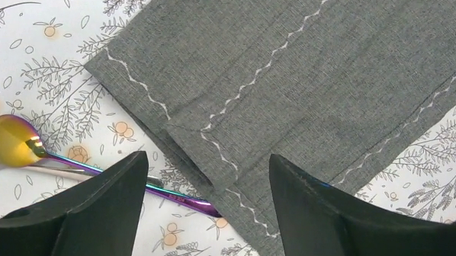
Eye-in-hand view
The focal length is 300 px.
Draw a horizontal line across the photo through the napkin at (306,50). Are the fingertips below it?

Yes.

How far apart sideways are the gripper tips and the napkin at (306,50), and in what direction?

Seen from the wrist camera, the napkin at (306,50) is offset from the fingertips by 8.6 cm to the right.

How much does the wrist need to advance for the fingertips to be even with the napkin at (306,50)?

The axial distance from the jaws to the napkin at (306,50) is 13.8 cm.

